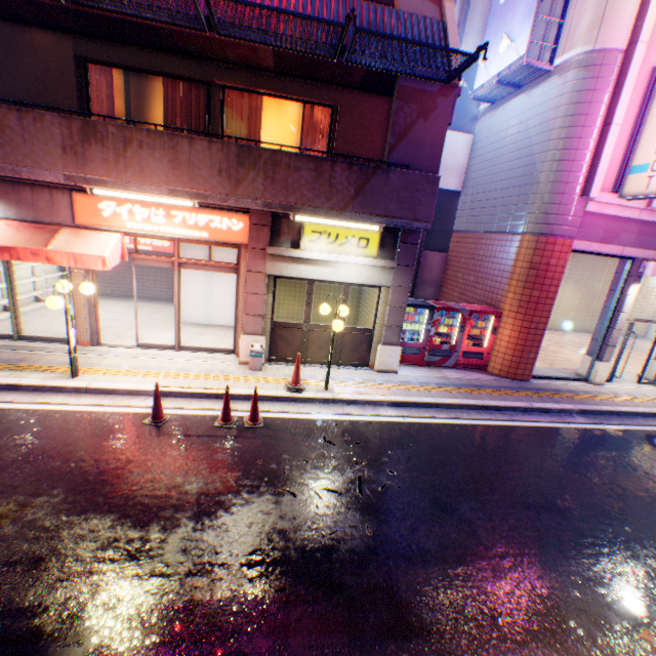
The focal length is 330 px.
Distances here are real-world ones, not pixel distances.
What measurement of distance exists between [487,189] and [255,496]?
482 inches

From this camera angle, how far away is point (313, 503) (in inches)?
201

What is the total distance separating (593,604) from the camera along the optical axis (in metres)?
4.12

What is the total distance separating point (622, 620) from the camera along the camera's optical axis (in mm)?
3969

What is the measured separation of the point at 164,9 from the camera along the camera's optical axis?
19.0 feet

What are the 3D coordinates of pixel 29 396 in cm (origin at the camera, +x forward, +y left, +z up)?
(691, 630, -144)

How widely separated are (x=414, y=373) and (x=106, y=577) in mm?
8412

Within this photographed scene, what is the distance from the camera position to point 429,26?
24.8ft

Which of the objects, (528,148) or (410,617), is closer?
(410,617)

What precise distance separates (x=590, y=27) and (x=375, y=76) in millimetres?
6008

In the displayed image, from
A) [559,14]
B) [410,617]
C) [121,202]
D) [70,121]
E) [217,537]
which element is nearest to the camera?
[410,617]

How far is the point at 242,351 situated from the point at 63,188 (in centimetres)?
566

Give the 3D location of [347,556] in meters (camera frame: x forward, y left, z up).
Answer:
(4.34, -0.26, -3.02)

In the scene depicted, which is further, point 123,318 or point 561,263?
point 123,318

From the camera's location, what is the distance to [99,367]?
26.6ft

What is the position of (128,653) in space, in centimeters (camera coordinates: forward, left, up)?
(312, 190, -310)

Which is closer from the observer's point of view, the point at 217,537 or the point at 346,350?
the point at 217,537

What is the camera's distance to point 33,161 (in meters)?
6.54

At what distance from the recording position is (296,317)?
484 inches

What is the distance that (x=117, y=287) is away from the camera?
1428 cm

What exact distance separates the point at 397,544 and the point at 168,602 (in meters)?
2.89

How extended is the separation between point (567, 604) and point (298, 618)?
3343mm

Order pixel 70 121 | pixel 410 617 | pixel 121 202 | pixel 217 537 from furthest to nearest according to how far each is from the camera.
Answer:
pixel 121 202 → pixel 70 121 → pixel 217 537 → pixel 410 617
